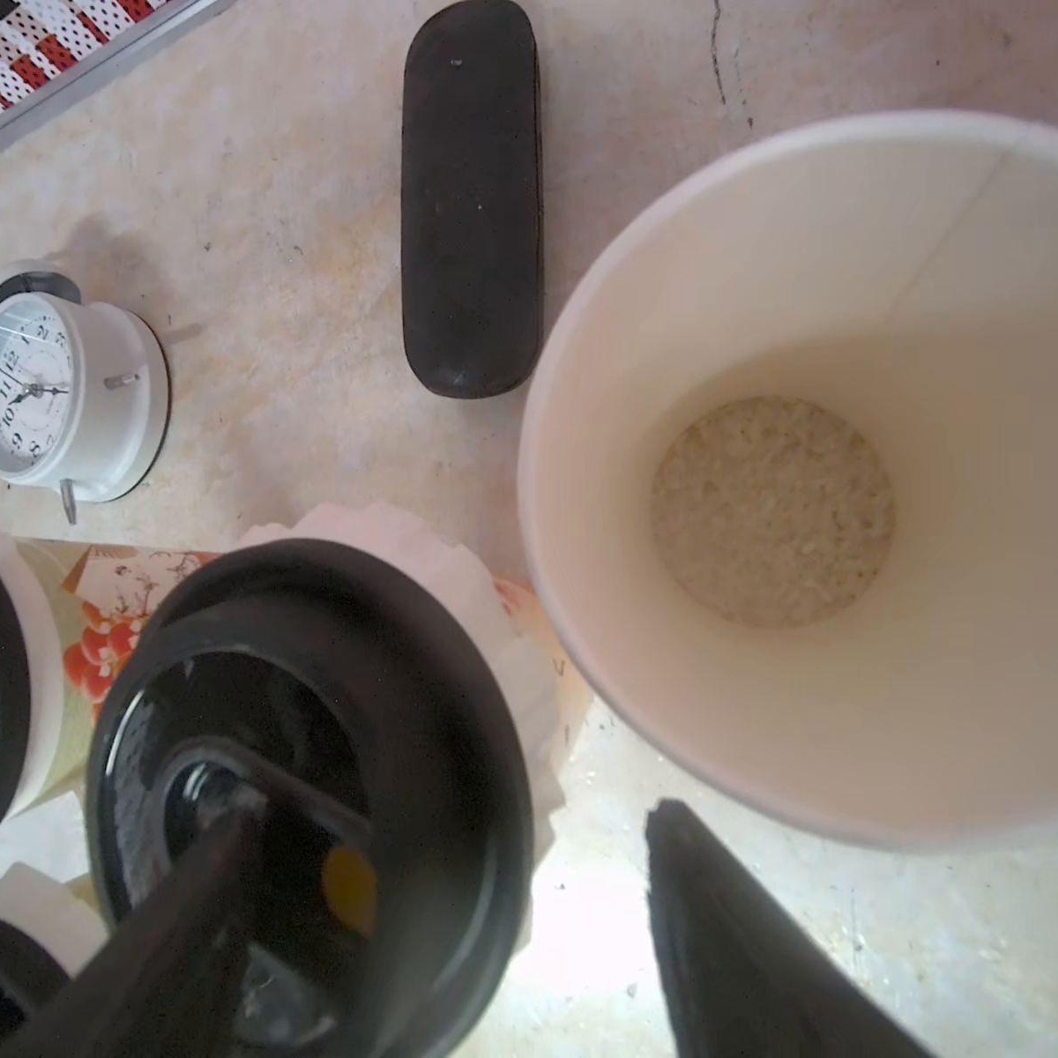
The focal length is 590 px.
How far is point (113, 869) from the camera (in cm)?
10.9
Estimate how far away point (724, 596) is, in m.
0.20
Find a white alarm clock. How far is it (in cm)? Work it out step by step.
Location: (62, 387)
Endpoints: (5, 480), (114, 306)
Apparent span = √((114 - 5)² + (480 - 306)²) = 205 px
Real span ≈ 11.3 cm
Depth = focal length × real span / apparent span = 590 × 11.3 / 205 = 32.5 cm
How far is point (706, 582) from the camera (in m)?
0.20
